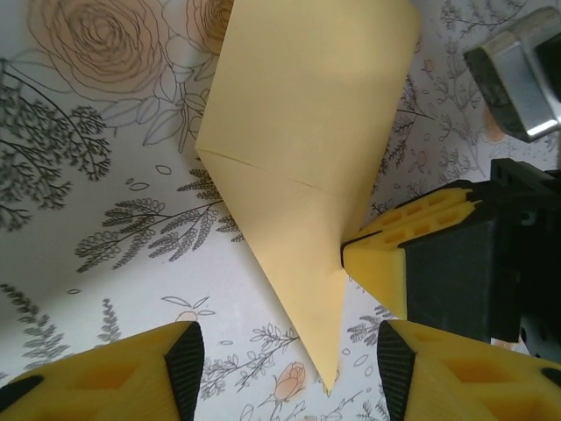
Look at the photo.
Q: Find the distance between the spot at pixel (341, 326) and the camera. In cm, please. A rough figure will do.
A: 18
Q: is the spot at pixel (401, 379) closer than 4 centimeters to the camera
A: No.
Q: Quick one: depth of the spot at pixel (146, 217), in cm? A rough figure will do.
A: 12
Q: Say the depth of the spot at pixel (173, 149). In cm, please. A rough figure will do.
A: 12
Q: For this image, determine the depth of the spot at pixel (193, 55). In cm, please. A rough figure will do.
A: 12
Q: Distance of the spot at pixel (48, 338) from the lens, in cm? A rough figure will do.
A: 11
